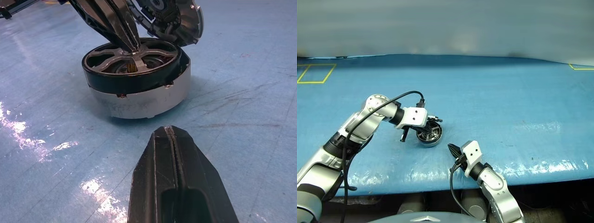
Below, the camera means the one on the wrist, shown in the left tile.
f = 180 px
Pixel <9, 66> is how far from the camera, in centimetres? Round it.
31 centimetres
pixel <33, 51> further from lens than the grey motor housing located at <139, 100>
Yes
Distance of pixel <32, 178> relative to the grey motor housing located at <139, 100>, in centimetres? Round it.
10 centimetres
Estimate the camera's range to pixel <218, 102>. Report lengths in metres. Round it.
0.16 metres
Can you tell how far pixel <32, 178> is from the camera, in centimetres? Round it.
13 centimetres
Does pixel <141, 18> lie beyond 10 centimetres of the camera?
Yes
